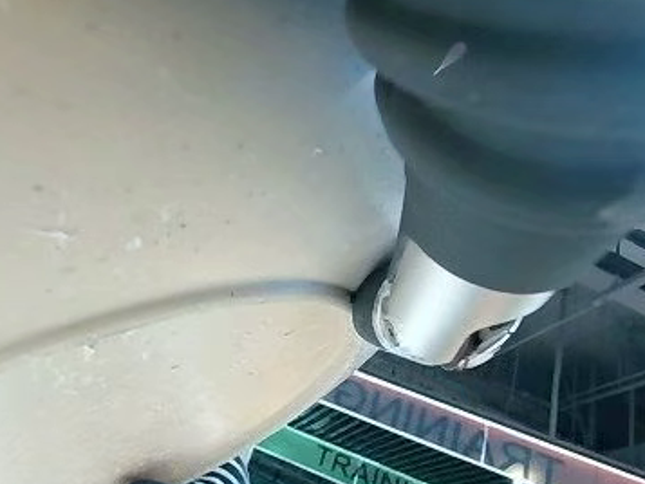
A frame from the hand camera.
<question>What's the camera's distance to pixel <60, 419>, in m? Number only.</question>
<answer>0.122</answer>
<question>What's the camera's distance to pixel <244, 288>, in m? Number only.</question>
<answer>0.119</answer>
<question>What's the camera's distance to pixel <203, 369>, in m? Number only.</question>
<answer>0.138</answer>
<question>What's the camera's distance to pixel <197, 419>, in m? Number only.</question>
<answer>0.162</answer>
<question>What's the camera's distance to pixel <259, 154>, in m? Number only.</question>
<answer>0.095</answer>
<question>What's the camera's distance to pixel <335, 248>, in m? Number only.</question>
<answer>0.127</answer>
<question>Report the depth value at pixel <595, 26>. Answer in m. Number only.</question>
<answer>0.067</answer>
